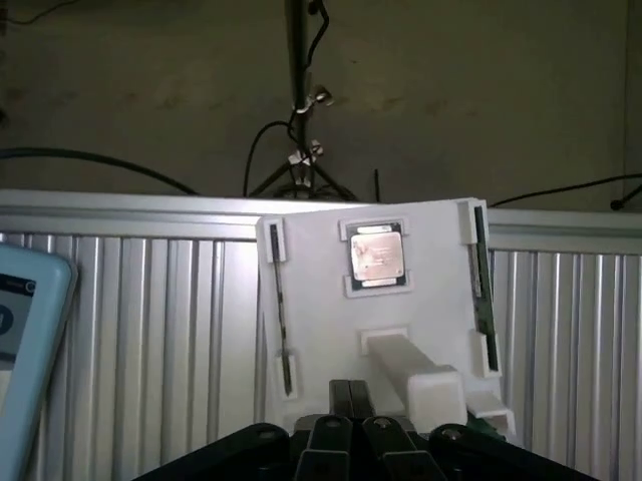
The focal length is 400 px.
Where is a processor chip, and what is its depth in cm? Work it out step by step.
Location: (375, 245)
Endpoints: (374, 226), (379, 286)
Size in the image = √((379 − 374)² + (286 − 226)²) = 60 px
Physical size ≈ 5.0 cm
Depth = focal length × physical size ÷ size in the image = 400 × 5.0 ÷ 60 = 33.3 cm
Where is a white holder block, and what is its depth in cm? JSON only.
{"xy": [428, 388], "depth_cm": 19.4}
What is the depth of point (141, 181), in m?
1.187
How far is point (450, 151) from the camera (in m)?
1.238
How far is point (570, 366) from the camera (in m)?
0.353
